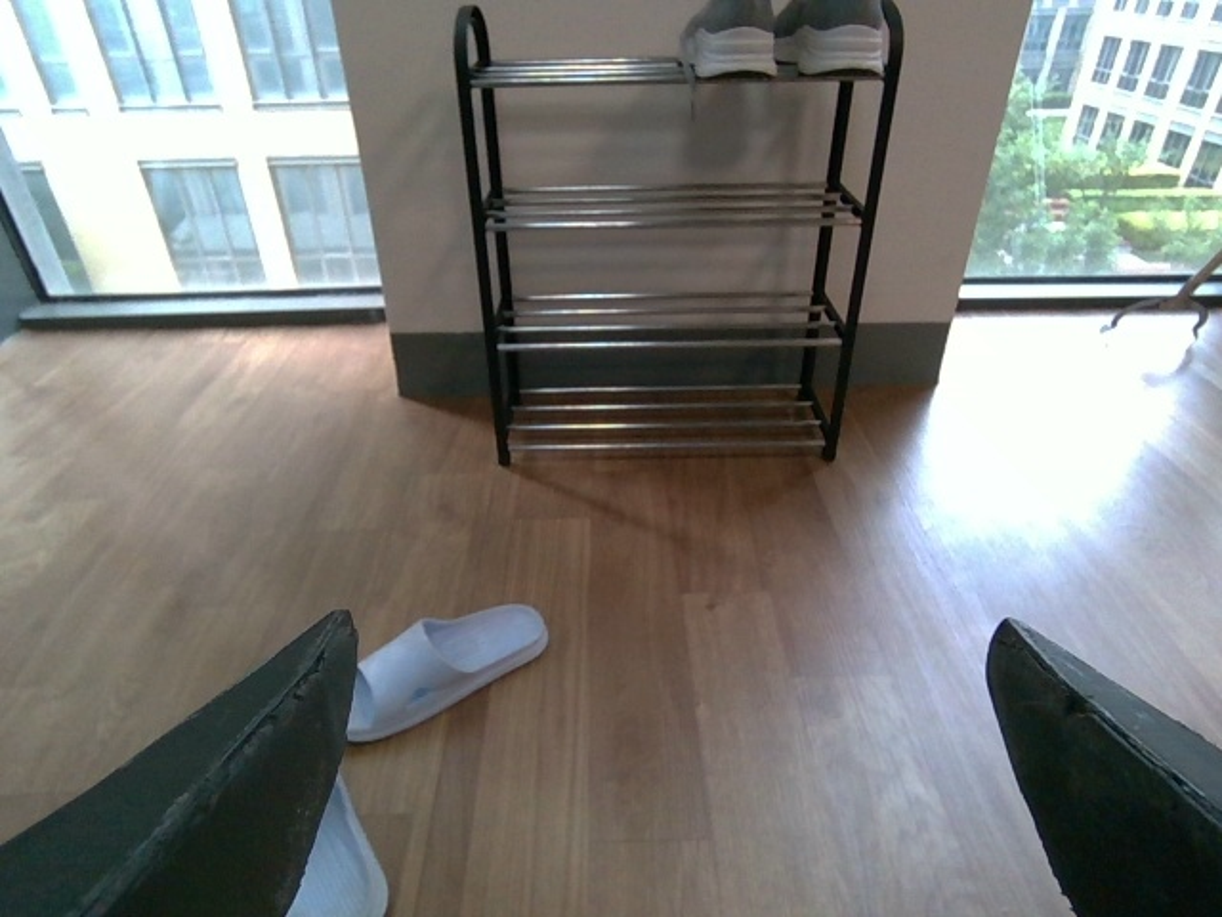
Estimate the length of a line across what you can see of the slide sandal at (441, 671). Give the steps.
Real size ≈ 8.2 cm
Opposite edges: (415, 625), (457, 700)
Apparent size = √((457 - 415)² + (700 - 625)²) = 86 px
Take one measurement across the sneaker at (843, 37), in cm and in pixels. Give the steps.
Real size ≈ 11.2 cm
Opposite edges: (776, 37), (881, 37)
Apparent size = 881 - 776 = 105 px
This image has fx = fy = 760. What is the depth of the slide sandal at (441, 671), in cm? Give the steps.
Depth = focal length · real size / apparent size = 760 · 8.2 / 86 = 72.5 cm
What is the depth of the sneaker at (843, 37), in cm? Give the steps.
Depth = focal length · real size / apparent size = 760 · 11.2 / 105 = 81.1 cm
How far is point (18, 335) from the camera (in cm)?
152.1
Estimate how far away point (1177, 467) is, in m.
1.080
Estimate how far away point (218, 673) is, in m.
0.783
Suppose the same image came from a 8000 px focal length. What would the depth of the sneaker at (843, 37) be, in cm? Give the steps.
Depth = focal length · real size / apparent size = 8000 · 11.2 / 105 = 853.3 cm
